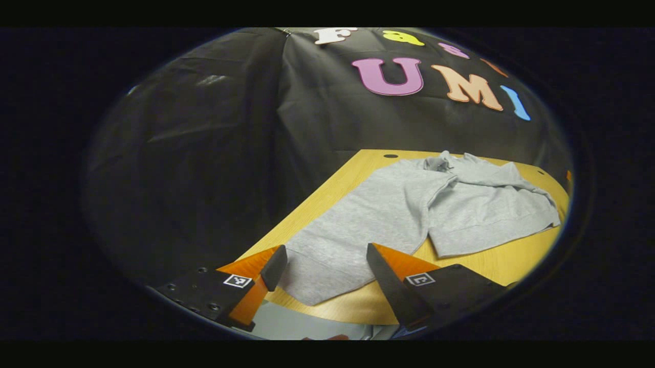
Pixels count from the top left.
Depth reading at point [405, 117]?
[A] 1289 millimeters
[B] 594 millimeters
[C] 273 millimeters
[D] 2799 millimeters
B
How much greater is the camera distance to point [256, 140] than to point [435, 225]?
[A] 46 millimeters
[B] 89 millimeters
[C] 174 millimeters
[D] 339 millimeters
D
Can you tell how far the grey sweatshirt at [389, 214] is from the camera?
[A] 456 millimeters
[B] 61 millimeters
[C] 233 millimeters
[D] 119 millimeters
C
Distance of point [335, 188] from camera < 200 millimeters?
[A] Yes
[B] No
B
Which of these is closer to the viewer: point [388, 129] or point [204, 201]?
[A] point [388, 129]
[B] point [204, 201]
B
